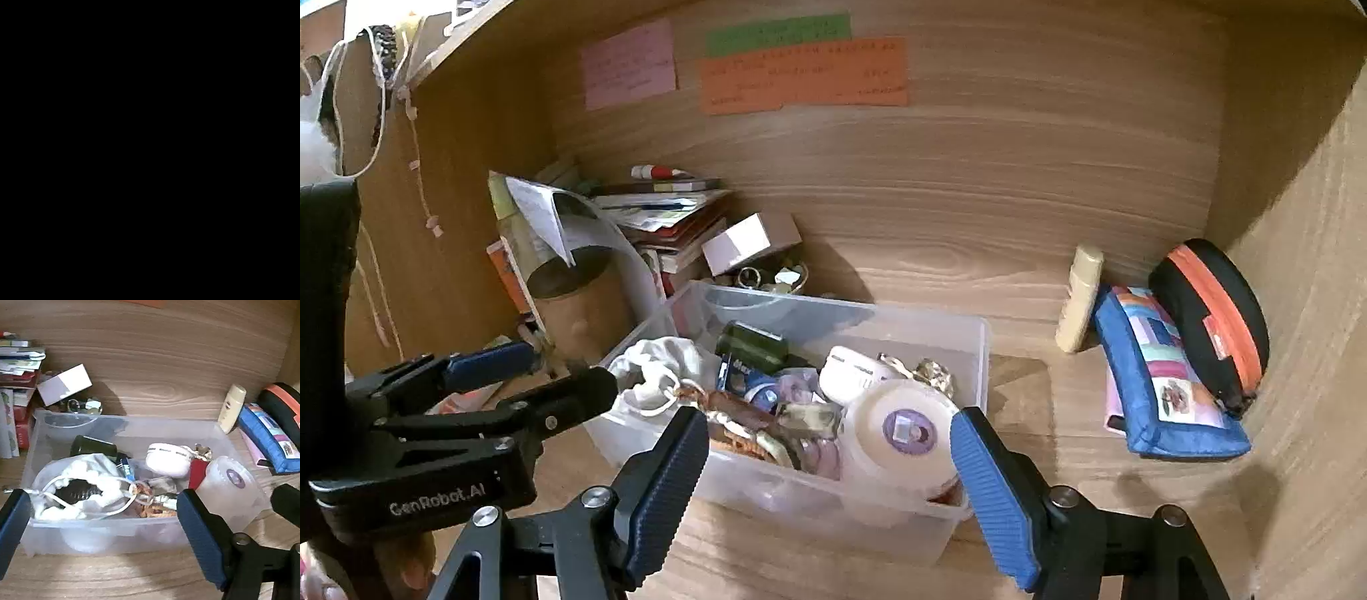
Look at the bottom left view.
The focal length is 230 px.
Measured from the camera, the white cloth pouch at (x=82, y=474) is 17.0 centimeters away.
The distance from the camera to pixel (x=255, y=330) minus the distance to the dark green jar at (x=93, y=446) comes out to 10.6 centimeters.
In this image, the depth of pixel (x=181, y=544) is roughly 24.6 centimeters.
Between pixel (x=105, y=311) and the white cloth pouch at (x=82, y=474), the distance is 26.4 centimeters.
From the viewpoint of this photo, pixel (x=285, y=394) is 39.5 centimeters away.
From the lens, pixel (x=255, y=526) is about 29.8 centimeters away.
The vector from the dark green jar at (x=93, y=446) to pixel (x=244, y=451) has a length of 30.8 centimeters.
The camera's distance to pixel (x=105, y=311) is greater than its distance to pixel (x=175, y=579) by 8.0 centimeters.
